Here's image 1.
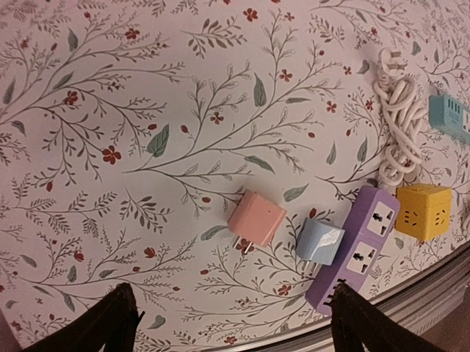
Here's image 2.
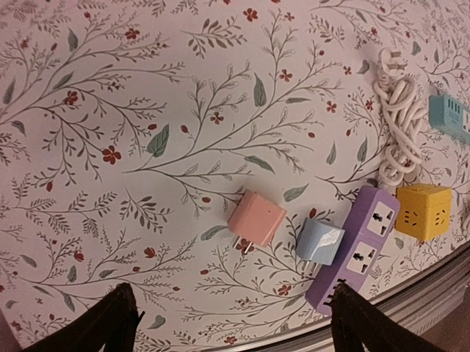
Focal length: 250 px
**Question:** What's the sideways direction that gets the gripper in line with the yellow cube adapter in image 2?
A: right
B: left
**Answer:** A

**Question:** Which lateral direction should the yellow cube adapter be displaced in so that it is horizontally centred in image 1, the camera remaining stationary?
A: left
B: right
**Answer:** A

